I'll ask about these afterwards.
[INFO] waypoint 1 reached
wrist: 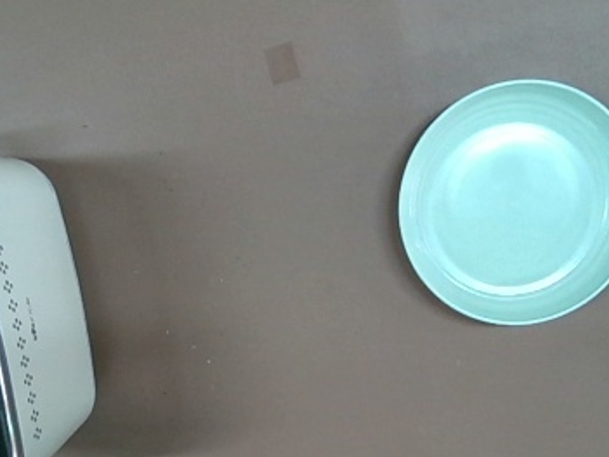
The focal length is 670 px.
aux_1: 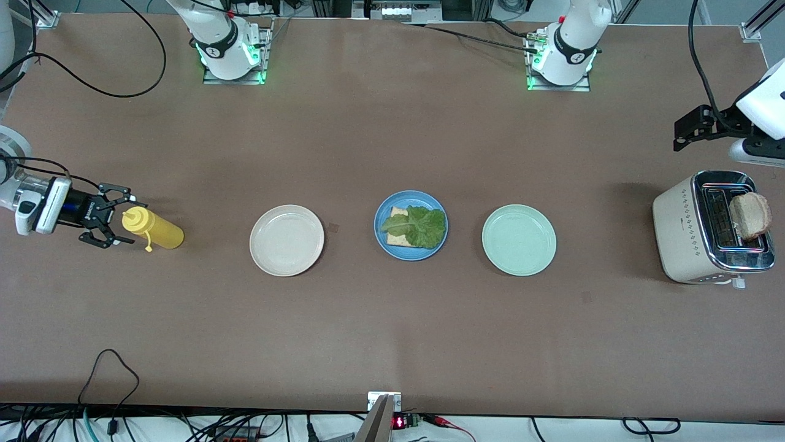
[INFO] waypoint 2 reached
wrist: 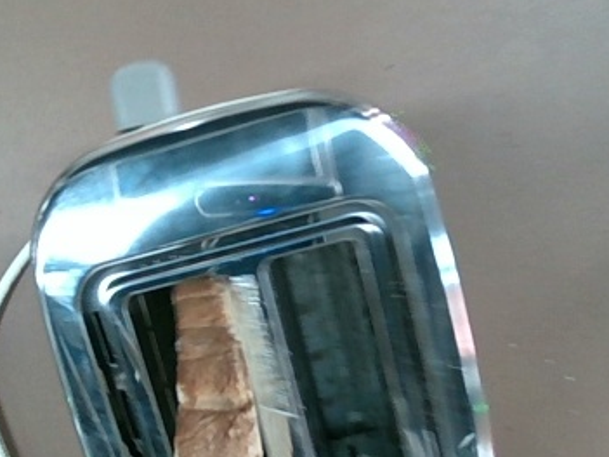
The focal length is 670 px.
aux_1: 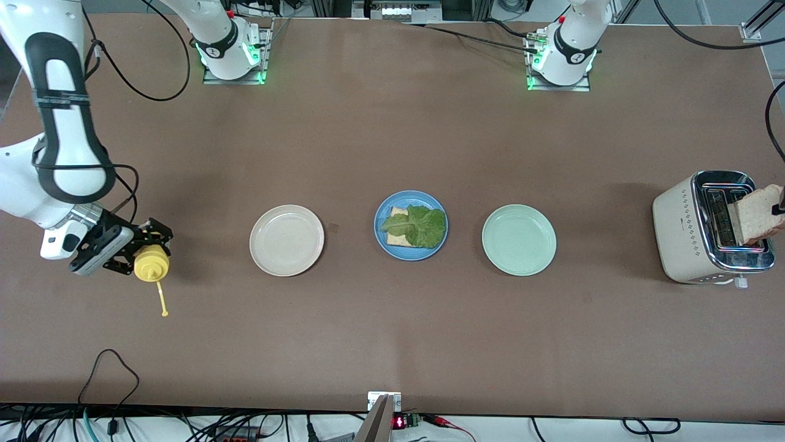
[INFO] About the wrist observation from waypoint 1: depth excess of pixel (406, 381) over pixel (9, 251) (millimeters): 139
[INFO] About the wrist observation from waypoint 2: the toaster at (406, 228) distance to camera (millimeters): 240
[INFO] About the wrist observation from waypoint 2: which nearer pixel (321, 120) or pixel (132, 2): pixel (321, 120)
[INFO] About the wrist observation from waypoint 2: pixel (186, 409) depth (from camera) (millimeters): 155
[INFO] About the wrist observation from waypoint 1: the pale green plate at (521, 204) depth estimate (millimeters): 578
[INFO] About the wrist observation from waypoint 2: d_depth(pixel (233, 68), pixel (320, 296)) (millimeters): 163
